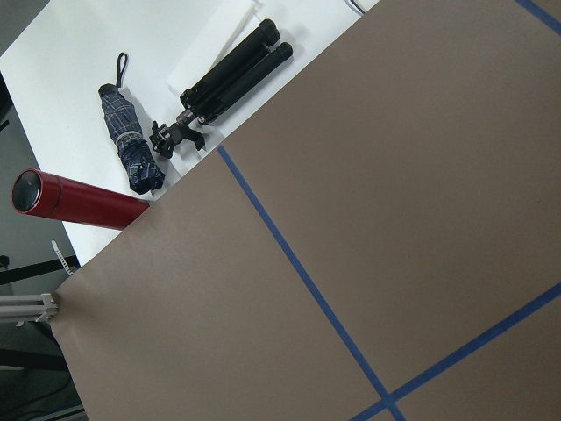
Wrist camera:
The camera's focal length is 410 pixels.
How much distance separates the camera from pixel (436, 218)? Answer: 0.470m
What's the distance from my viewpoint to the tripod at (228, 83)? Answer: 0.691m
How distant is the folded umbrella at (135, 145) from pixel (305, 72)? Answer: 0.350m
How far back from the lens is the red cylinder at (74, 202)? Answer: 0.604m
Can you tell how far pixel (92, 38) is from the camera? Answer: 0.900m
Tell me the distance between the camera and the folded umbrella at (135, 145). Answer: 0.736m
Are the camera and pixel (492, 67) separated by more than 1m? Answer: No
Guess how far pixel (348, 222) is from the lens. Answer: 0.509m
